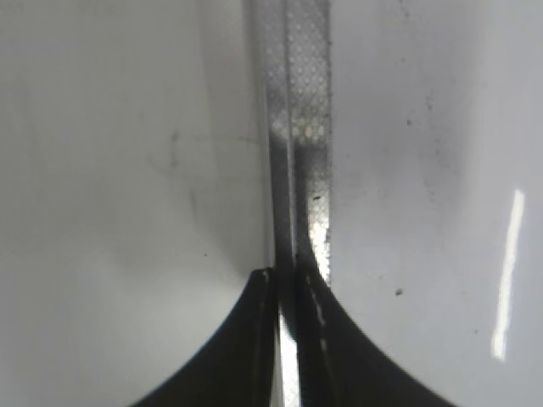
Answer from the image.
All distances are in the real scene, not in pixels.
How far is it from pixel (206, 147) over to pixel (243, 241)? ~1.2 inches
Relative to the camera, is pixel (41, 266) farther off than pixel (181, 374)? yes
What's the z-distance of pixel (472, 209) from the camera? ~4.7 inches
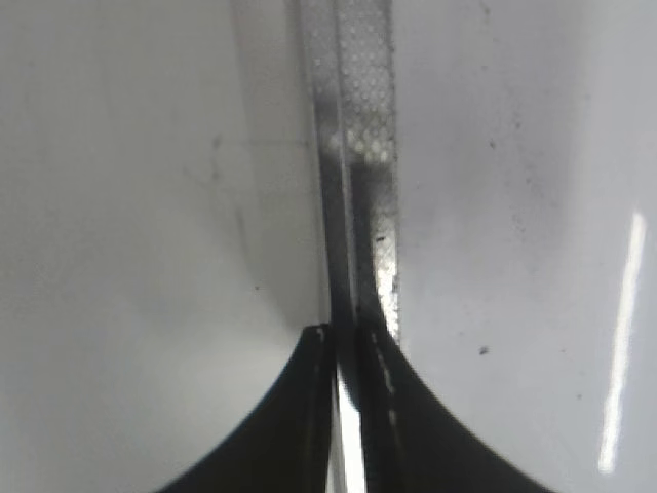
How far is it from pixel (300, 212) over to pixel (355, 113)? ~1.0 inches
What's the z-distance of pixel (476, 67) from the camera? ~3.9 inches
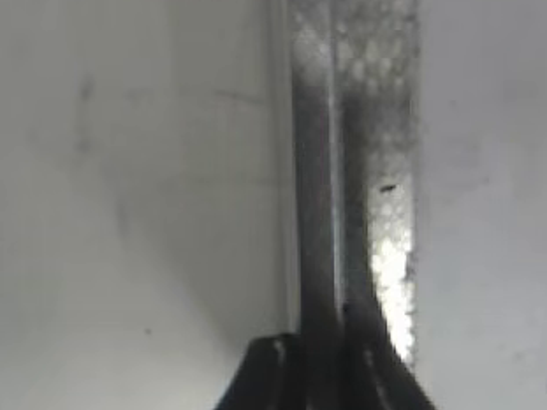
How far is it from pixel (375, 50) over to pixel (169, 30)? ~1.2 inches
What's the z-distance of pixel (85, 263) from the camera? ~5.3 inches
